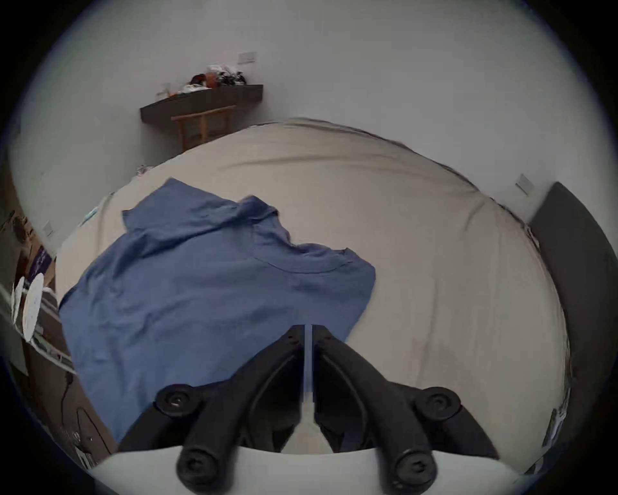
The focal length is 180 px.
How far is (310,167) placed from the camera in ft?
1.60

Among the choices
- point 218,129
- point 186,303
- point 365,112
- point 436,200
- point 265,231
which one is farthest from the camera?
point 218,129

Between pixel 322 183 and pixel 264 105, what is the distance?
119.9 centimetres

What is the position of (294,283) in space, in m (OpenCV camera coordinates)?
(-0.020, 0.047, 0.242)

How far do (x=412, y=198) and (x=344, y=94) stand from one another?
91.0 centimetres

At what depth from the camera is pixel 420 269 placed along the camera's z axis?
0.28 metres

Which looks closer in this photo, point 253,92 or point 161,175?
point 161,175

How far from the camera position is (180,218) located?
0.29 meters

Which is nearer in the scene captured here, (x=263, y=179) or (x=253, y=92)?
(x=263, y=179)

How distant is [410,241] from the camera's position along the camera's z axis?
332mm

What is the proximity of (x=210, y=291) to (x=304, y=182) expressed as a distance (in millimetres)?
321

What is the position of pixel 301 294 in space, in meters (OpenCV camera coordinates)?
(-0.010, 0.060, 0.233)

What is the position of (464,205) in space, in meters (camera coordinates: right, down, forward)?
(0.613, -0.171, 0.541)

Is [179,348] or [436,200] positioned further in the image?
[436,200]

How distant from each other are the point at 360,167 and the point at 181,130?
1155 mm

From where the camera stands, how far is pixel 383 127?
0.92 metres

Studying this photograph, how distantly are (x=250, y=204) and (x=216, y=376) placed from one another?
0.879 feet

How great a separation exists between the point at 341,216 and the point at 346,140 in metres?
0.62

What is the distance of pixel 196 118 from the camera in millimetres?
750

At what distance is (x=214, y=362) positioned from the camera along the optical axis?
0.529ft

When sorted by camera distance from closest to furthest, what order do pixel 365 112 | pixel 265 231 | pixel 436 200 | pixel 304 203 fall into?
pixel 265 231 < pixel 304 203 < pixel 436 200 < pixel 365 112

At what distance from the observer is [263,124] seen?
2.736 ft

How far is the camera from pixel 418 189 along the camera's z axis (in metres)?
0.52
